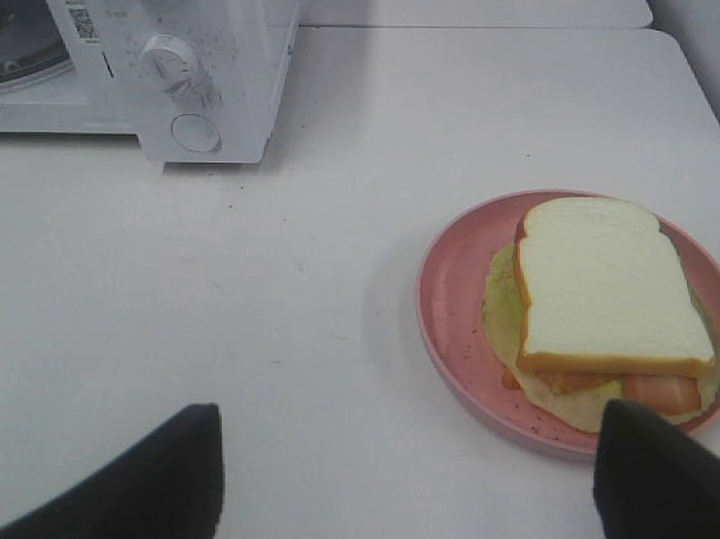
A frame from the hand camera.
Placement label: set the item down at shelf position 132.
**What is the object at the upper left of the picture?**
It is a grey appliance with round knobs on its front.

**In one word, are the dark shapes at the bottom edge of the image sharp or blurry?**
Blurry.

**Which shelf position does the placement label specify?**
Shelf position 132.

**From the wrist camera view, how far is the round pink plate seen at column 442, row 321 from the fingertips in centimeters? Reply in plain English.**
Looks like 30.5 cm.

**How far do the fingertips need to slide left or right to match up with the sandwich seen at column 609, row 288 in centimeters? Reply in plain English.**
About 12.7 cm to the right, I think.

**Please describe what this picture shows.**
A sandwich made with white bread rests on a round pink plate on a white surface, with a grey appliance bearing round knobs at the upper left and dark gripper fingers at the bottom edge.

